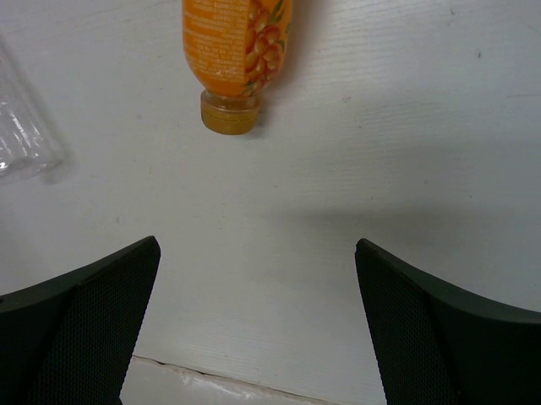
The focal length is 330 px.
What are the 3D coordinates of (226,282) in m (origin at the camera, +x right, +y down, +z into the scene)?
(-0.044, 0.074, 0.328)

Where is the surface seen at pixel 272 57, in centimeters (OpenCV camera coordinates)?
(0.1, -8.6, 19.0)

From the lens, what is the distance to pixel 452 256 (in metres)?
0.235

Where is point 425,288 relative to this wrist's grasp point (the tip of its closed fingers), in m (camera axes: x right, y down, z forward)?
(0.048, 0.005, -0.061)

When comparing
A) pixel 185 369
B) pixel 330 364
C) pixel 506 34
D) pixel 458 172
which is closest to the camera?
pixel 506 34

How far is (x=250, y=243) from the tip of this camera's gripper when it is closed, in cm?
15.0

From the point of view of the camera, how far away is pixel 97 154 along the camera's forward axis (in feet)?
1.073

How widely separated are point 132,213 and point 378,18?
279 mm

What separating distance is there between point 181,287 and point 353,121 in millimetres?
247

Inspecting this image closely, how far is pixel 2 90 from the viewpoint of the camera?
34.3 centimetres

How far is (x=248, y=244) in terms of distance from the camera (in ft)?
0.982

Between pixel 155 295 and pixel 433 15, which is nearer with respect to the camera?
pixel 433 15

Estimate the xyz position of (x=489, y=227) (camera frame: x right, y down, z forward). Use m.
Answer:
(0.146, 0.013, 0.219)

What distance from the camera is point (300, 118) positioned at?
9.40 inches

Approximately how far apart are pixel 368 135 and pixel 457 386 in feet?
0.593

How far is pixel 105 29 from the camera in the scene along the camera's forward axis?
270mm

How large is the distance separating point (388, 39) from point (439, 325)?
0.601 ft

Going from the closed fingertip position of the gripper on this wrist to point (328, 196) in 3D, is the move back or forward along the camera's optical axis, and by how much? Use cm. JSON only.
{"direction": "forward", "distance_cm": 10.4}

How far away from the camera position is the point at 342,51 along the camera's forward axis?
21.2 cm

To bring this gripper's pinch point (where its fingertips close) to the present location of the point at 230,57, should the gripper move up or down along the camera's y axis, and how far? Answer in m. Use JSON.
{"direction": "up", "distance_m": 0.099}

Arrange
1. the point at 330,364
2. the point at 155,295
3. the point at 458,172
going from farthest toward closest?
the point at 155,295
the point at 330,364
the point at 458,172

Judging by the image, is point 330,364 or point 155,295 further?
point 155,295

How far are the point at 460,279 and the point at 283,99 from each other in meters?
0.183

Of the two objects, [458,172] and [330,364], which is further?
[330,364]

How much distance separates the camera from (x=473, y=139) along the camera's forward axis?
8.00 inches

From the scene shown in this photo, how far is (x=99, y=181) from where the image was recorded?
34.1 centimetres
